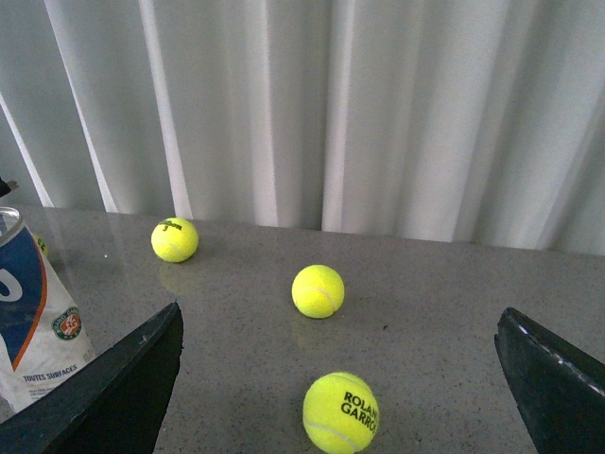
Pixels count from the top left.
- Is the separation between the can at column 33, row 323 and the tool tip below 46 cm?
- Yes.
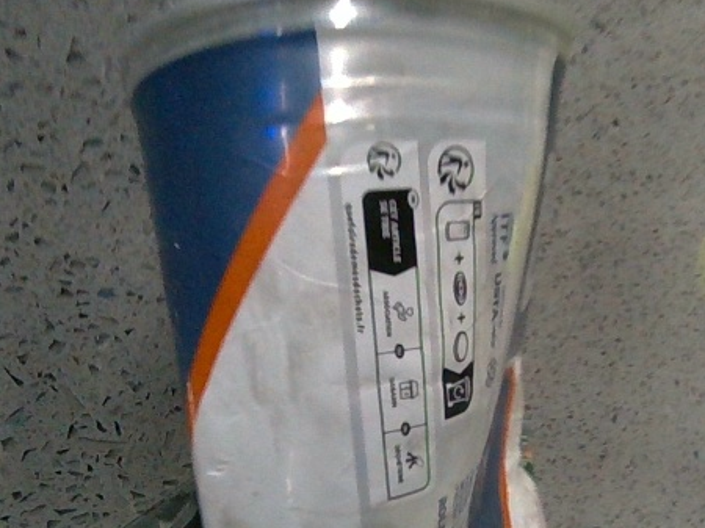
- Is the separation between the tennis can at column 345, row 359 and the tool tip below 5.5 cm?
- Yes.
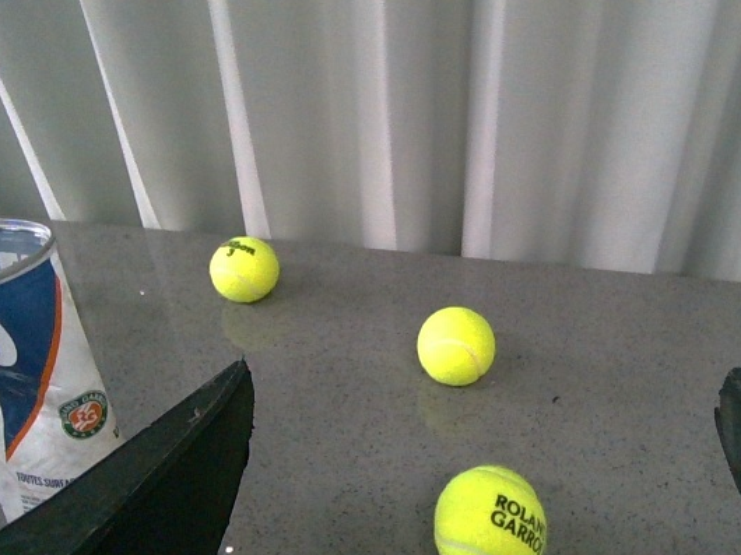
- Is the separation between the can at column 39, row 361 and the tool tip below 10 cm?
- No.
